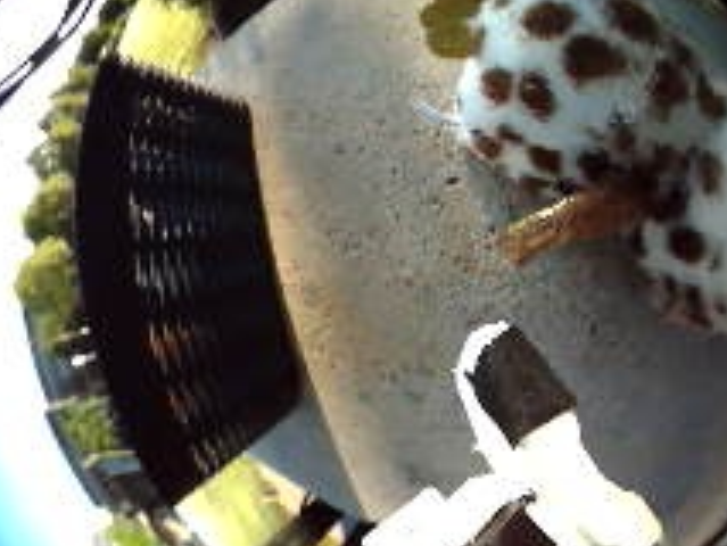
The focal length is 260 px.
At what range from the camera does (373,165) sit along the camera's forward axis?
15.3 centimetres

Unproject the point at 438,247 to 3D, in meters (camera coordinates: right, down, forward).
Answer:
(0.041, -0.014, 0.139)

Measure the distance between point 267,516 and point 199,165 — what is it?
9.502ft

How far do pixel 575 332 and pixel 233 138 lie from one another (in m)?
0.27

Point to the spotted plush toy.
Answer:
[633, 127]

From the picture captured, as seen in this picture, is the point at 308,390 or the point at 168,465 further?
the point at 308,390

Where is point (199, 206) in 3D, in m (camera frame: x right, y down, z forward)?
(-0.114, -0.050, 0.162)

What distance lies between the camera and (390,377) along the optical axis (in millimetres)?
166

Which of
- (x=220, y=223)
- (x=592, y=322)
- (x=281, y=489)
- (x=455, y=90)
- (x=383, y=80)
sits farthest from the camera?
(x=281, y=489)

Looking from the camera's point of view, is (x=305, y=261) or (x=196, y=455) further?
(x=305, y=261)

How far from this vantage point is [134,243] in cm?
11.8

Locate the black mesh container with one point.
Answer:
(189, 264)

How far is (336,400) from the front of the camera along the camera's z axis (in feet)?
0.65

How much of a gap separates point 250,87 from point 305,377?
0.28 meters

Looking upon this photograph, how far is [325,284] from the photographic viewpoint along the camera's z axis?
0.18 metres

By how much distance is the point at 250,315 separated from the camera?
0.605 feet

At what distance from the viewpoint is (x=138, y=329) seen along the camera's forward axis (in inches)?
4.37

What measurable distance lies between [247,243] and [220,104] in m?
0.13

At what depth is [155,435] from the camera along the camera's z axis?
10.1 centimetres
